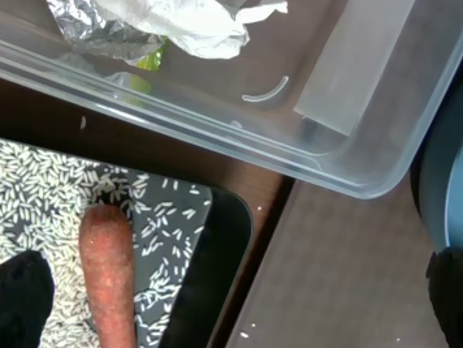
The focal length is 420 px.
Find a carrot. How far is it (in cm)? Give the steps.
Position in the image: (105, 236)
Endpoints: (85, 281), (131, 279)
Apparent size = sqrt((131 - 85)**2 + (281 - 279)**2) = 46 px
True size ~ 2.4 cm
Distance = focal length * true size / apparent size = 420 * 2.4 / 46 = 21.9 cm
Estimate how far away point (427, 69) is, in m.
0.181
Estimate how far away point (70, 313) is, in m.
0.240
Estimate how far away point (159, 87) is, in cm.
23.0
